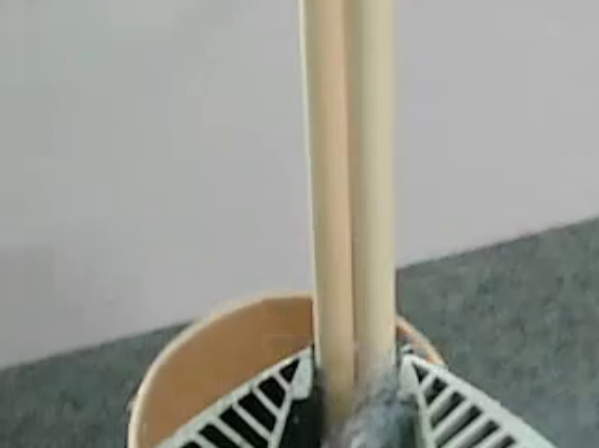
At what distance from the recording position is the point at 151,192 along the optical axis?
15.67 inches

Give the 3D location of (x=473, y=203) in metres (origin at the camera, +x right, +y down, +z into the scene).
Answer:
(0.097, -0.012, 0.463)

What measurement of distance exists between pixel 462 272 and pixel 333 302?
1.172 ft

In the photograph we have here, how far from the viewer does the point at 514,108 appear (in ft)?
1.41

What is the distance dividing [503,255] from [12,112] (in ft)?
0.89

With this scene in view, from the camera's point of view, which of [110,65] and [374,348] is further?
[110,65]

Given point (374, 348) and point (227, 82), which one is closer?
point (374, 348)

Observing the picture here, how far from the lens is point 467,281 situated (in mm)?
463

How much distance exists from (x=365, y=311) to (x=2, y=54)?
0.856 feet

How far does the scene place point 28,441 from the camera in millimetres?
401

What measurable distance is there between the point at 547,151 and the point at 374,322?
0.36 metres

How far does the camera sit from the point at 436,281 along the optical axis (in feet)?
1.52

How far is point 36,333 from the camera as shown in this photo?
428 millimetres

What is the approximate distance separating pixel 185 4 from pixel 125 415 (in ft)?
0.63

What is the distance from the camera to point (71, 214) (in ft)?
1.29

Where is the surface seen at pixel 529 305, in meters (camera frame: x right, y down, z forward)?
(0.125, 0.045, 0.448)

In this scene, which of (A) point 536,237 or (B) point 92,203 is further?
(A) point 536,237

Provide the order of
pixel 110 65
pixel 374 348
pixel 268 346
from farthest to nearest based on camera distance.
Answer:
pixel 110 65
pixel 268 346
pixel 374 348

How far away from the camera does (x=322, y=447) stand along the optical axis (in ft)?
0.42

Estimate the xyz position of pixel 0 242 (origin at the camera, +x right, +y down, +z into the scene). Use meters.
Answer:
(-0.132, 0.009, 0.392)

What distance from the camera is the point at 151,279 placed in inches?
16.91

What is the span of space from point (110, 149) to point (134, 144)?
0.01 meters

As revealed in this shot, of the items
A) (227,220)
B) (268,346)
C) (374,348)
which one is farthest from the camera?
(227,220)
